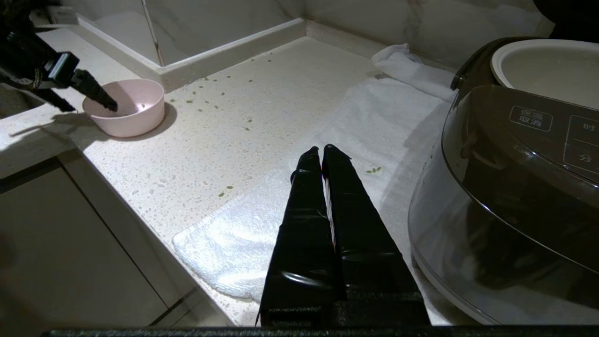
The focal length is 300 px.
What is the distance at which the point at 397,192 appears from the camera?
40.6 centimetres

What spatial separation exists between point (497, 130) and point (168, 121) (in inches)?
19.05

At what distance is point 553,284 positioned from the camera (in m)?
0.187

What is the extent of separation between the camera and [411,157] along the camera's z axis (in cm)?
45.4

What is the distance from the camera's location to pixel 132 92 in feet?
1.760

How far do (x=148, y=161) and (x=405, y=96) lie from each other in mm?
454

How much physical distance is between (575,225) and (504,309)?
99mm

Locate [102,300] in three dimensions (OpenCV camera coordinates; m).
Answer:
(-0.495, 0.321, 0.758)

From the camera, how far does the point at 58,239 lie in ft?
1.952

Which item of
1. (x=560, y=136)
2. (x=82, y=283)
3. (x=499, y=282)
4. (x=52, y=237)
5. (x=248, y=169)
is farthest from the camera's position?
(x=82, y=283)

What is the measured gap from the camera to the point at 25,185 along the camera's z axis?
505 mm

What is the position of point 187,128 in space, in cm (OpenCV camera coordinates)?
(-18.9, -7.2, 50.8)

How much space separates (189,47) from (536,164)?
23.36 inches

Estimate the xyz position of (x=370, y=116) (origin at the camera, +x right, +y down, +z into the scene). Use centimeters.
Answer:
(12.2, -9.5, 52.8)

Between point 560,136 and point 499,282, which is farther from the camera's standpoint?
point 499,282

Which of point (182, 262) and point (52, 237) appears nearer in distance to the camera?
point (182, 262)

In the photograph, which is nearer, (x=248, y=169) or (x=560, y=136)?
(x=560, y=136)

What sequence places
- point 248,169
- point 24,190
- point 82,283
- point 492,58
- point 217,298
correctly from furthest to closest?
point 82,283 → point 24,190 → point 248,169 → point 492,58 → point 217,298

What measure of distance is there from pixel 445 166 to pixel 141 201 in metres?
0.362

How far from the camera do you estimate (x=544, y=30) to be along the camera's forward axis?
48.5cm

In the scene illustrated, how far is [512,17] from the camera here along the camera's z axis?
1.675ft

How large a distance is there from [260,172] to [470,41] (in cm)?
47.4

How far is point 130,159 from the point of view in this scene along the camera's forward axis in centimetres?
45.0
